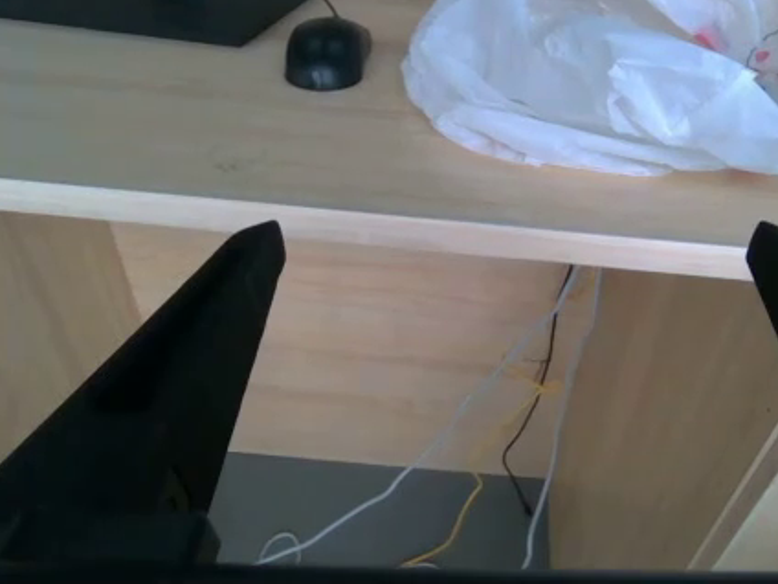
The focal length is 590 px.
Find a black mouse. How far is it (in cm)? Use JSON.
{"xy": [327, 50], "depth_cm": 37.1}
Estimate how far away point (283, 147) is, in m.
0.31
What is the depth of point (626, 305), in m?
0.68
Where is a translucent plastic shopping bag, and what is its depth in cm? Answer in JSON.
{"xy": [626, 50], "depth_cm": 24.3}
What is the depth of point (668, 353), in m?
0.55
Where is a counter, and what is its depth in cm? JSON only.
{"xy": [533, 221], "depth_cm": 26.7}
